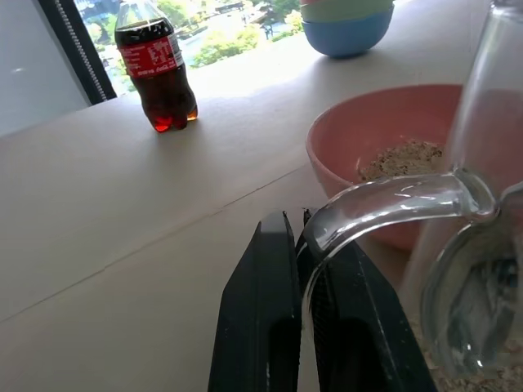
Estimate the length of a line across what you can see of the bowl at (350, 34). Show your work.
True size ~ 11.0 cm
Edges: (309, 42), (388, 28)
Apparent size = sqrt((388 - 309)**2 + (42 - 28)**2) = 80 px
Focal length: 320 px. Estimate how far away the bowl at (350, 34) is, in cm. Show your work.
Distance from the camera = focal length * true size / apparent size = 320 * 11.0 / 80 = 44.0 cm
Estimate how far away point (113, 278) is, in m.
0.205
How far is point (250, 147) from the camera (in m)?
0.312
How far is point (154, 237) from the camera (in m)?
0.229
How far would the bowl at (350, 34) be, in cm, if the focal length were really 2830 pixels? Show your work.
Distance from the camera = focal length * true size / apparent size = 2830 * 11.0 / 80 = 389.1 cm
